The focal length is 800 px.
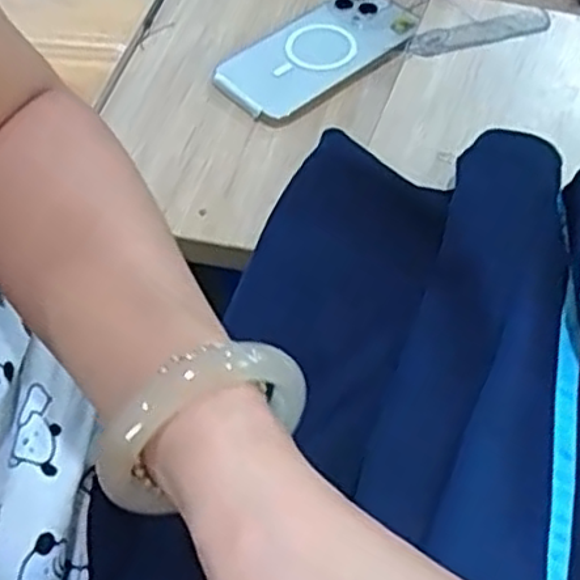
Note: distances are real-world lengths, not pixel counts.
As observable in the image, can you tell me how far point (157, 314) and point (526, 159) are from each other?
0.264 meters

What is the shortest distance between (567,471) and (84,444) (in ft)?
0.776

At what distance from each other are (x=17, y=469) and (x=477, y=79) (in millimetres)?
368

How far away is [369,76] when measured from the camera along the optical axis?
22.55 inches

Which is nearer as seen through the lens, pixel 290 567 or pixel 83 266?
pixel 290 567

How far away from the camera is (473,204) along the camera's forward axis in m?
0.423

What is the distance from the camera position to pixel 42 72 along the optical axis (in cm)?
35.5

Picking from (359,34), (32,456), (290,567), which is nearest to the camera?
(290,567)

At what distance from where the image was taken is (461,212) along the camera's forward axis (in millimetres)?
419

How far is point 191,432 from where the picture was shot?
22.3 cm

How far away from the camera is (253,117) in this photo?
0.566m

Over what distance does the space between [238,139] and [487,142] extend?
0.621ft

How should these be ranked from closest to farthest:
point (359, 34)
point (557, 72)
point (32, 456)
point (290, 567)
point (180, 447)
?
point (290, 567) → point (180, 447) → point (32, 456) → point (557, 72) → point (359, 34)

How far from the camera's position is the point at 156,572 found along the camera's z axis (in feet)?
1.145

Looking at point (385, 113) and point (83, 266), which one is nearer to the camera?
point (83, 266)

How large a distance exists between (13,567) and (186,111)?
0.339m

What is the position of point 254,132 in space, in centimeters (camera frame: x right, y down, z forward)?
(-2.5, -11.2, 56.2)

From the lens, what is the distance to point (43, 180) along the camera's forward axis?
0.313 metres

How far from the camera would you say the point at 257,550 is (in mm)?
202

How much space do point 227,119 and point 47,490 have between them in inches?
11.57

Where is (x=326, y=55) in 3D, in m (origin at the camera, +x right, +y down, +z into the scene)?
(0.028, -0.178, 0.599)

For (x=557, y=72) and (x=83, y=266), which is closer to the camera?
(x=83, y=266)

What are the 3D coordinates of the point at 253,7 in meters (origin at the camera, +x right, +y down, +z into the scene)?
(-0.030, -0.230, 0.640)
